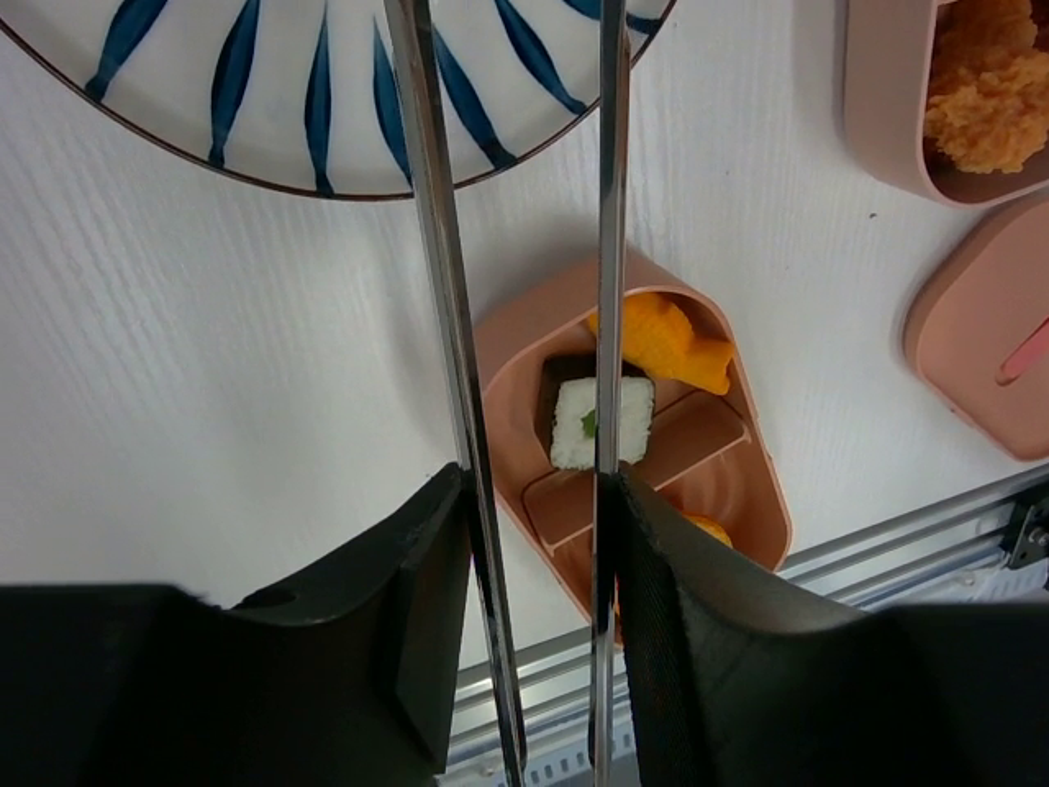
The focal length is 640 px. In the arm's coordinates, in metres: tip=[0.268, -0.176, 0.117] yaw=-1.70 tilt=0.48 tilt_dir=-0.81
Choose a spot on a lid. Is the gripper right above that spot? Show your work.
Lid: at (977, 328)
Where the gripper would land: (452, 318)
Error right in the image ≈ 0.259 m
Error up in the image ≈ -0.037 m
Image right, in the arm's axes = (cos(yaw), sin(yaw)) = (cos(-1.70), sin(-1.70)) = (-0.129, -0.992)
Image up, in the arm's axes = (-sin(yaw), cos(yaw)) = (0.992, -0.129)
Move = error right · image right + error up · image up = 0.259 · (-0.129, -0.992) + (-0.037) · (0.992, -0.129) = (-0.070, -0.252) m
Goal = tip + move = (0.268, -0.176) + (-0.070, -0.252) = (0.198, -0.428) m
Distance to move = √((-0.070)² + (-0.252)²) = 0.262 m
Lined up (within 0.02 m)? 0.262 ≥ 0.02, so no
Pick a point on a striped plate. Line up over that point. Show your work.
Striped plate: at (271, 90)
Where the gripper would land: (452, 318)
Error right in the image ≈ -0.048 m
Error up in the image ≈ 0.080 m
Image right, in the arm's axes = (cos(yaw), sin(yaw)) = (cos(-1.70), sin(-1.70)) = (-0.129, -0.992)
Image up, in the arm's axes = (-sin(yaw), cos(yaw)) = (0.992, -0.129)
Move = error right · image right + error up · image up = -0.048 · (-0.129, -0.992) + 0.080 · (0.992, -0.129) = (0.086, 0.037) m
Goal = tip + move = (0.268, -0.176) + (0.086, 0.037) = (0.354, -0.139) m
Distance to move = √(0.086² + 0.037²) = 0.094 m
Already lined up (within 0.02 m)? 0.094 ≥ 0.02, so no
